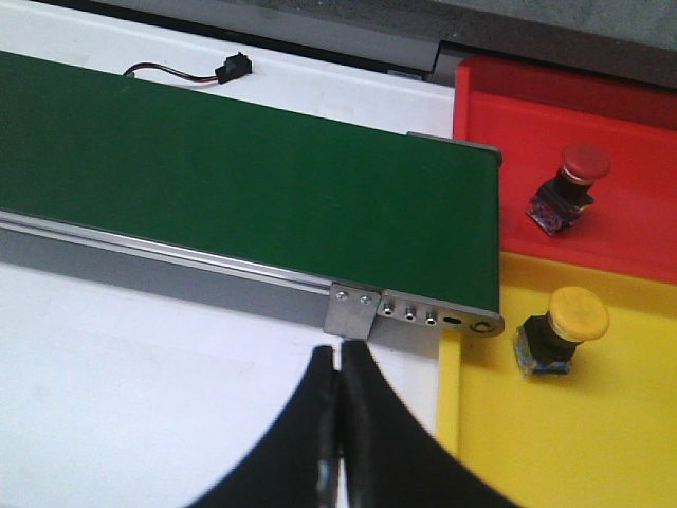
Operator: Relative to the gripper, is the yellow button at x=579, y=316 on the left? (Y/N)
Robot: N
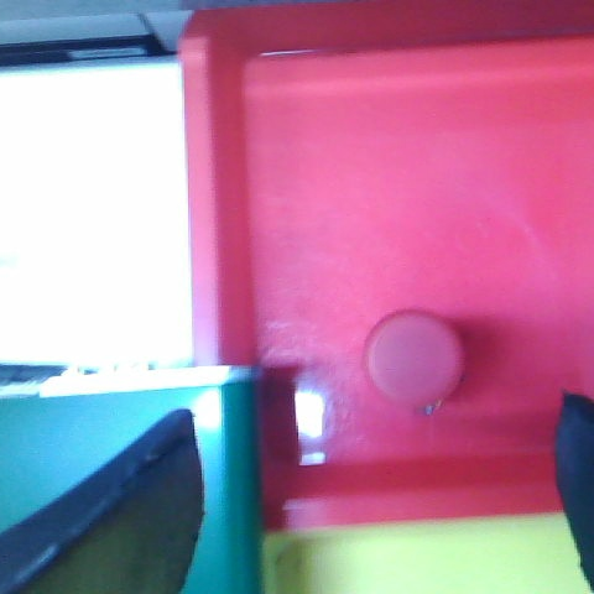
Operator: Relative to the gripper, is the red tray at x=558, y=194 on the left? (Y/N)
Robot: N
